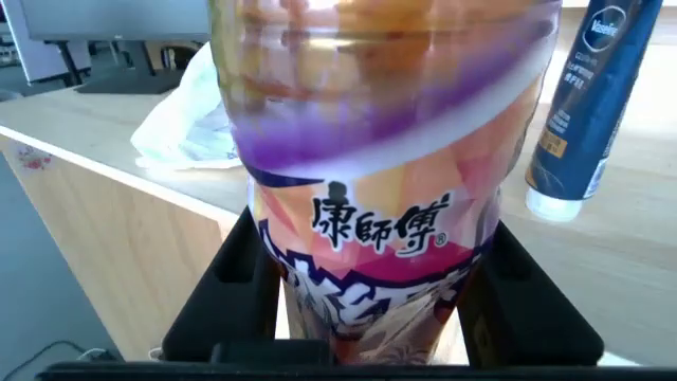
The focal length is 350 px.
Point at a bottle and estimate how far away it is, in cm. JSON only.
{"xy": [565, 170], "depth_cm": 29.3}
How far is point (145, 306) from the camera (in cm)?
119.0
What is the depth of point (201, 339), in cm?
6.9
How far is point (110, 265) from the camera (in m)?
1.06
